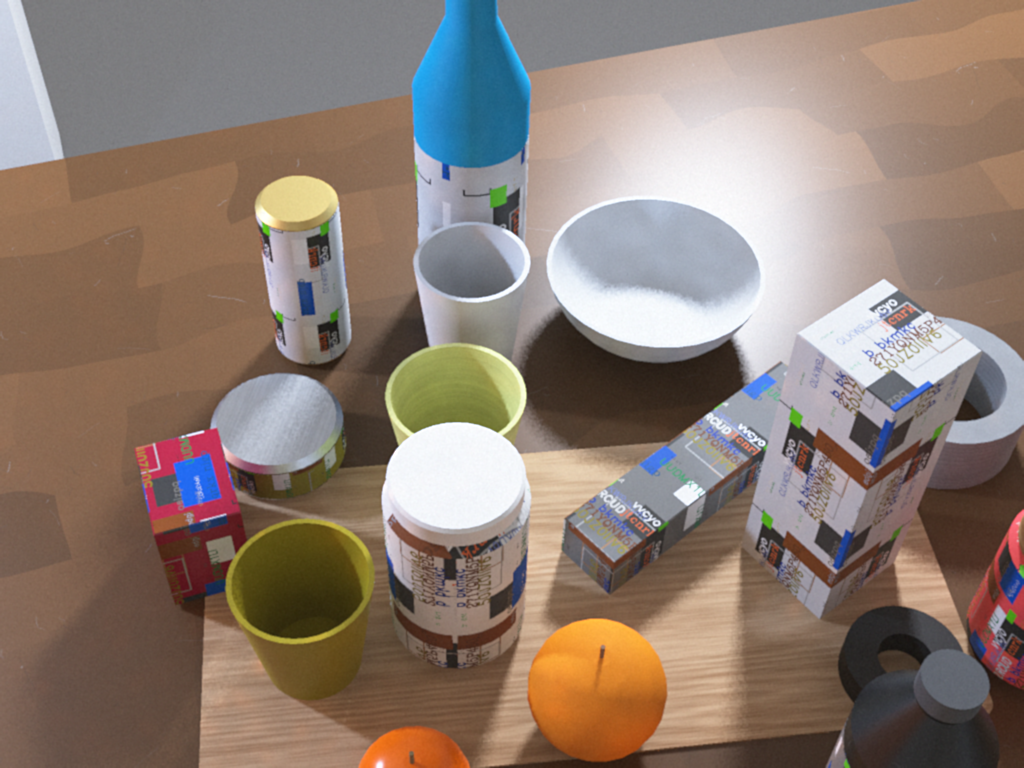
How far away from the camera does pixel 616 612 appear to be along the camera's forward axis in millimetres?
814

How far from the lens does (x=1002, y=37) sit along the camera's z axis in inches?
48.54

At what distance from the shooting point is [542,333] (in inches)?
38.22

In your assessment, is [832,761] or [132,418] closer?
[832,761]

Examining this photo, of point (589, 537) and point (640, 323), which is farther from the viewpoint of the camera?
point (640, 323)

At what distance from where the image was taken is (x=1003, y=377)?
88.7cm

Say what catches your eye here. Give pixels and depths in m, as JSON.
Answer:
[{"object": "bowl", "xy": [655, 277], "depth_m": 1.004}, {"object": "box", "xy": [675, 487], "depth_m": 0.834}]

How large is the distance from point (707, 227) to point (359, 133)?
1.034ft

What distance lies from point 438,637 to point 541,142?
0.503 meters

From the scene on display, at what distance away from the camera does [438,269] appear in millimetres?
901

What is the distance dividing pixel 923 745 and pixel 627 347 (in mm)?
367

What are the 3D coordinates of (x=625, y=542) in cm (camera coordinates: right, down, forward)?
(6.8, 9.5, 80.6)

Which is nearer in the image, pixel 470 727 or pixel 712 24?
pixel 470 727

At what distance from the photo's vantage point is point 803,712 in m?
0.773

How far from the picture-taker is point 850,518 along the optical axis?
2.427 ft

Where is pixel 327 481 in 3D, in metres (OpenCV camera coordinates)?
(-0.121, 0.064, 0.876)

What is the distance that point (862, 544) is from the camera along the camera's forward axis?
774 millimetres

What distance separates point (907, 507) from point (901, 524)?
18mm
